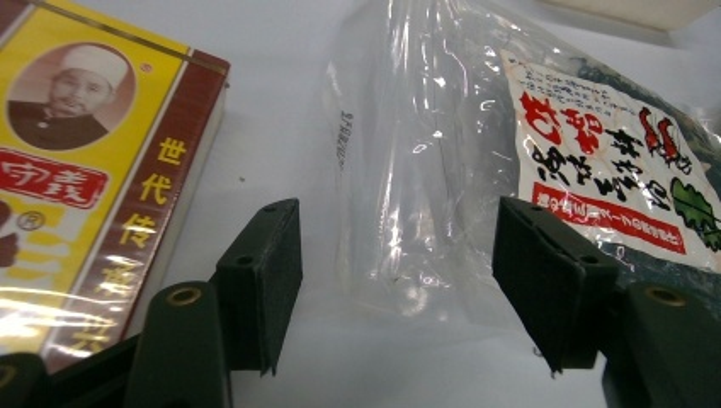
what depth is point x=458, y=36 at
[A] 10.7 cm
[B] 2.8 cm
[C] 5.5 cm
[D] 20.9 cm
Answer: [D]
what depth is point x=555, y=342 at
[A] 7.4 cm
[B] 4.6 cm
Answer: [A]
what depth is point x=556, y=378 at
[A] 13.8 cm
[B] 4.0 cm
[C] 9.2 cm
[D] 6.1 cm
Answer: [A]
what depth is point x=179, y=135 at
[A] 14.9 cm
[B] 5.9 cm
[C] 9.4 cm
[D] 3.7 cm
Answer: [C]
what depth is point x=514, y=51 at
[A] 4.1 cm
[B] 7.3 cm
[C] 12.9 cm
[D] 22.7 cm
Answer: [D]
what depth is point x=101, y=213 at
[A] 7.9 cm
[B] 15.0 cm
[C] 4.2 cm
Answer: [A]
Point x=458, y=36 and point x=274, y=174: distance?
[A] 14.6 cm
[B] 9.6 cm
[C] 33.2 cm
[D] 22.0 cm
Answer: [A]
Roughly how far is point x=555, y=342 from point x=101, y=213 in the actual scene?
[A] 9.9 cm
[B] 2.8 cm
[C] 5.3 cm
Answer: [A]
